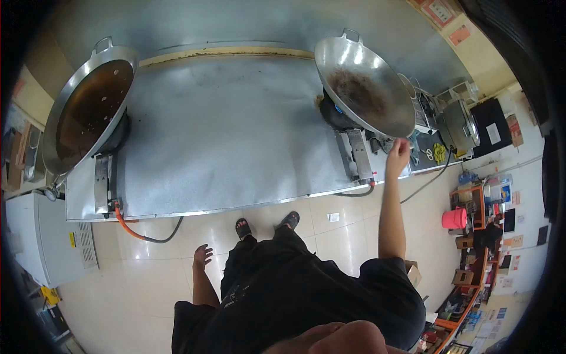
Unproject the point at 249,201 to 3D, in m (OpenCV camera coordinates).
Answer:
(-0.111, 0.097, 0.678)

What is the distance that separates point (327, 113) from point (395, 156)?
0.510m

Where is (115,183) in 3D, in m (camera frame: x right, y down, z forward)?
(-0.700, 0.035, 0.540)

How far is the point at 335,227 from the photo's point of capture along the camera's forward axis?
167.8 centimetres

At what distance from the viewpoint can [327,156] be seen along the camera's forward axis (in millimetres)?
811

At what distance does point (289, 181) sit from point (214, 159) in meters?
0.318

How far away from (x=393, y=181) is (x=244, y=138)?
59.1 centimetres

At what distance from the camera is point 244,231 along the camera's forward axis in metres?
1.363

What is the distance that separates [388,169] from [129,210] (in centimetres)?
92.1

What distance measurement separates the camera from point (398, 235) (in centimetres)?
39.8

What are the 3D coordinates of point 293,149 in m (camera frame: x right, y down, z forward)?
(0.063, -0.112, 0.786)

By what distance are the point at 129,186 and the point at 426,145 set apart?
1.869m

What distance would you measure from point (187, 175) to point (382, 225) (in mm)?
687

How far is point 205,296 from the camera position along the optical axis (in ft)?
1.362

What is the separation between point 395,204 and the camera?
422 mm

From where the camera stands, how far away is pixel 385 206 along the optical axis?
0.442 m

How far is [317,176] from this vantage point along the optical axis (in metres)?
0.772

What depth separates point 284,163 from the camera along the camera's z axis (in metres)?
0.756
